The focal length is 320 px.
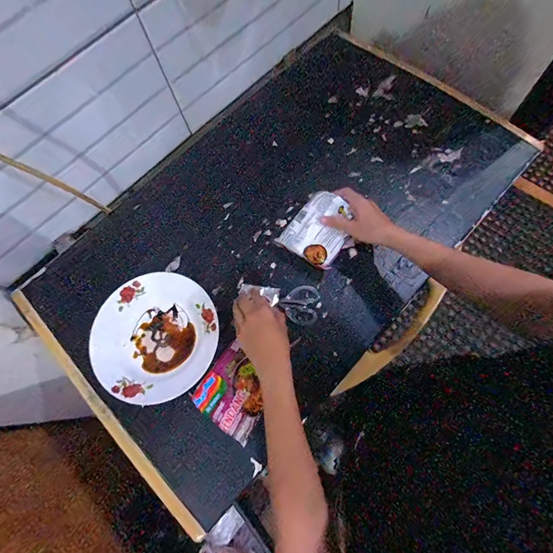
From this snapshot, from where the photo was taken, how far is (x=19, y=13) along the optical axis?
415 mm

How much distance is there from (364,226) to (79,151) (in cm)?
51.7

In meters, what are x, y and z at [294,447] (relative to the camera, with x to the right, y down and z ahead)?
(0.021, 0.197, 0.363)

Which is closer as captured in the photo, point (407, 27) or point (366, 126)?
point (366, 126)

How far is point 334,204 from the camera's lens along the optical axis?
544mm

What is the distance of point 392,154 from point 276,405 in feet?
1.704

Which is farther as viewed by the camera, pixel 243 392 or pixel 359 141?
pixel 359 141

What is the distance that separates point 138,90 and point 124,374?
0.507 metres

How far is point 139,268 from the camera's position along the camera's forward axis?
594 millimetres

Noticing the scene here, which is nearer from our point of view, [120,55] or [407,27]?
[120,55]

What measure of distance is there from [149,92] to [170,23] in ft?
0.387

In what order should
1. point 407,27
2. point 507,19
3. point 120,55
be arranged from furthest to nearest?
point 407,27 > point 507,19 > point 120,55

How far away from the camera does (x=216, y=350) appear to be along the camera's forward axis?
50.0 cm

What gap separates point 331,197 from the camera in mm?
550

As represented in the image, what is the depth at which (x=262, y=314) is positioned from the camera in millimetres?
465

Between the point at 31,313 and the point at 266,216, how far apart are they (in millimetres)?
464

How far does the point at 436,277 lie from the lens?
0.459 meters

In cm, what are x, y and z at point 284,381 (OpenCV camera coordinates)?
(1.1, 13.9, 41.8)

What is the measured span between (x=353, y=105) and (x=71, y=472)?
48.16 inches

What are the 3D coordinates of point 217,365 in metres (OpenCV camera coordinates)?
(-0.091, 0.138, 0.491)

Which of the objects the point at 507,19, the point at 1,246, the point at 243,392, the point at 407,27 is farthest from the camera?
the point at 407,27

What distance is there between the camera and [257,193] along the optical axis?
616 mm

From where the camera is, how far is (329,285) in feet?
1.811
